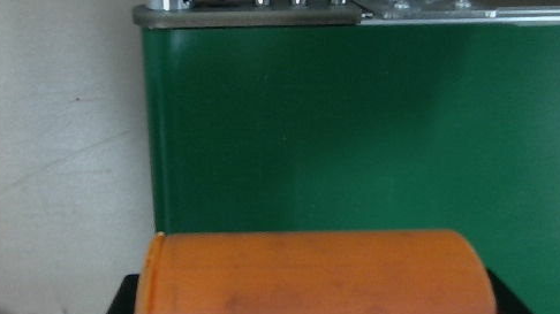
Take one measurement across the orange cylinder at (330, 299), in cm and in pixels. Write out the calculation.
Real size ≈ 7.5 cm
Edges: (137, 299), (493, 299)
Size in the image = 493 − 137 = 356 px
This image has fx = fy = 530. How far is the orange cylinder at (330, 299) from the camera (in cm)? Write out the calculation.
Distance from the camera = focal length × real size ÷ size in the image = 530 × 7.5 ÷ 356 = 11.2 cm
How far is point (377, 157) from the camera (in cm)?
21.4
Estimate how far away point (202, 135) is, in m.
0.202
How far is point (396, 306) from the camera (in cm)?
11.0
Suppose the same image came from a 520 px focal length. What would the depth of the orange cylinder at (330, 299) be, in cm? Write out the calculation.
Distance from the camera = focal length × real size ÷ size in the image = 520 × 7.5 ÷ 356 = 11.0 cm
